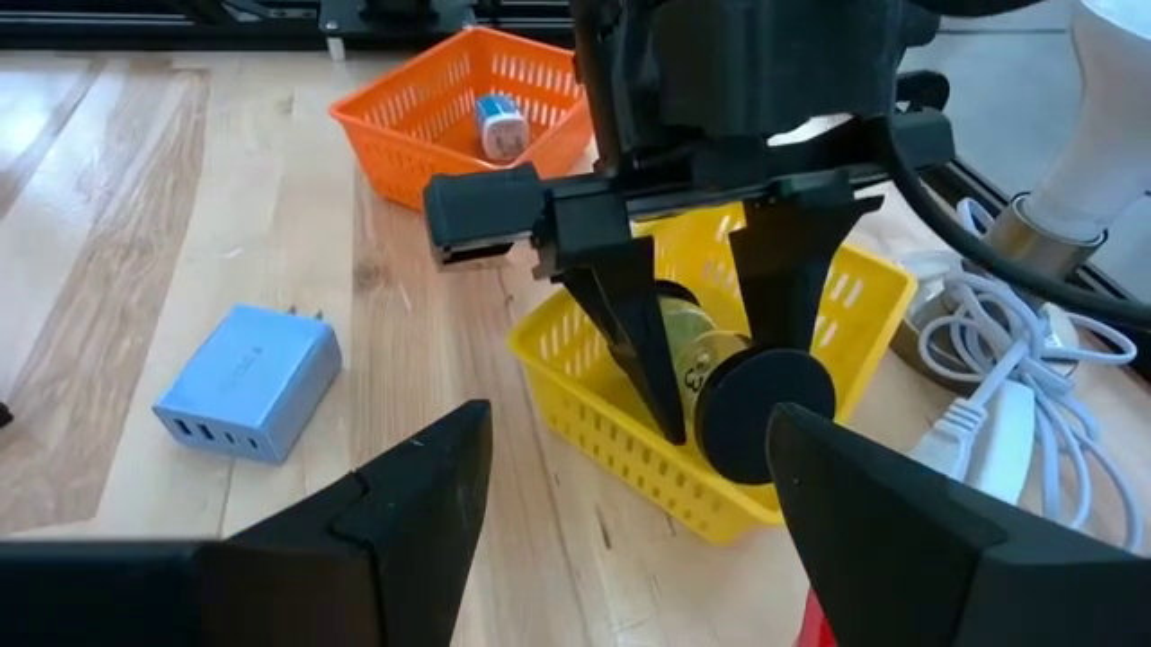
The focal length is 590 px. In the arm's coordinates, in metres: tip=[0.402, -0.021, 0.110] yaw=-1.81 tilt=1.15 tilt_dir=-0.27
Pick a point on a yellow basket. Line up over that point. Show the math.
Yellow basket: pixel (669, 486)
Where the gripper would land: (575, 640)
Gap right in the picture ≈ 0.031 m
Gap up in the picture ≈ 0.043 m
Picture right, in the arm's axes = (cos(yaw), sin(yaw)) = (cos(-1.81), sin(-1.81)) = (-0.237, -0.972)
Picture up, in the arm's axes = (-sin(yaw), cos(yaw)) = (0.972, -0.237)
Move = gap right · picture right + gap up · picture up = 0.031 · (-0.237, -0.972) + 0.043 · (0.972, -0.237) = (0.034, -0.040) m
New position = tip + move = (0.402, -0.021) + (0.034, -0.040) = (0.436, -0.061) m
Distance to move = √(0.034² + (-0.040)²) = 0.052 m
Lined up to begin with (within 0.02 m)? 0.052 ≥ 0.02, so no
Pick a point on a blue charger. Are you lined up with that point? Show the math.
Blue charger: pixel (249, 381)
Where the gripper would land: (575, 640)
Gap right in the picture ≈ -0.129 m
Gap up in the picture ≈ 0.079 m
Picture right, in the arm's axes = (cos(yaw), sin(yaw)) = (cos(-1.81), sin(-1.81)) = (-0.237, -0.972)
Picture up, in the arm's axes = (-sin(yaw), cos(yaw)) = (0.972, -0.237)
Move = gap right · picture right + gap up · picture up = -0.129 · (-0.237, -0.972) + 0.079 · (0.972, -0.237) = (0.107, 0.107) m
New position = tip + move = (0.402, -0.021) + (0.107, 0.107) = (0.509, 0.086) m
Distance to move = √(0.107² + 0.107²) = 0.151 m
Lined up (within 0.02 m)? 0.151 ≥ 0.02, so no
